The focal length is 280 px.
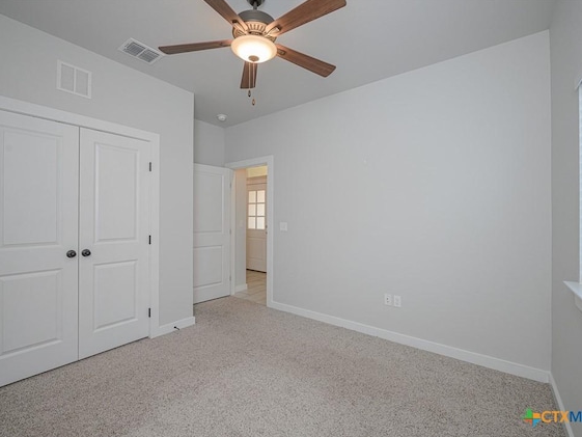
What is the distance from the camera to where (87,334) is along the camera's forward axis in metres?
2.45

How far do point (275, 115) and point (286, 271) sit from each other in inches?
85.2

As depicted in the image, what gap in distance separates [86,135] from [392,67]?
9.62 ft

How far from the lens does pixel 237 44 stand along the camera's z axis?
1.73m

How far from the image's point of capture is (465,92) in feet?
8.40

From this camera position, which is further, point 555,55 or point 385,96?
point 385,96

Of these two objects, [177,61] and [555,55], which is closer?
[555,55]

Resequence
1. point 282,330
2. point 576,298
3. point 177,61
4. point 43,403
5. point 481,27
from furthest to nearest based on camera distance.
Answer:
1. point 282,330
2. point 177,61
3. point 481,27
4. point 43,403
5. point 576,298

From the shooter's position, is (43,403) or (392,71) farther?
(392,71)

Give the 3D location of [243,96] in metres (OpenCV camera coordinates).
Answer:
(-0.59, -1.48, 3.37)

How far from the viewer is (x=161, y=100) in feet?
9.78

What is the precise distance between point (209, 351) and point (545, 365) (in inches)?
108

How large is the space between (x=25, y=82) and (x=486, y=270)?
4028 mm

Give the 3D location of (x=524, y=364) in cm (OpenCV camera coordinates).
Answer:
(184, 116, 231)

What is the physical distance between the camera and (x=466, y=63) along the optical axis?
2.55 meters

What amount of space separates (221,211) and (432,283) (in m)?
3.09

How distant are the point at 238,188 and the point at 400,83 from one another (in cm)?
292

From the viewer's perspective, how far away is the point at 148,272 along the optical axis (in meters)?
2.90

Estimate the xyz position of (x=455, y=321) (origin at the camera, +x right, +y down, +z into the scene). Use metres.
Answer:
(1.48, 0.93, 2.60)

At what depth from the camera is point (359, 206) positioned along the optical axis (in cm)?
317

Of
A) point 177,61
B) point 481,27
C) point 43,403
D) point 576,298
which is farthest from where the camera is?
point 177,61

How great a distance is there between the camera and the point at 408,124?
2860 mm

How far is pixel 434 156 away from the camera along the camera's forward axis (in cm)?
271
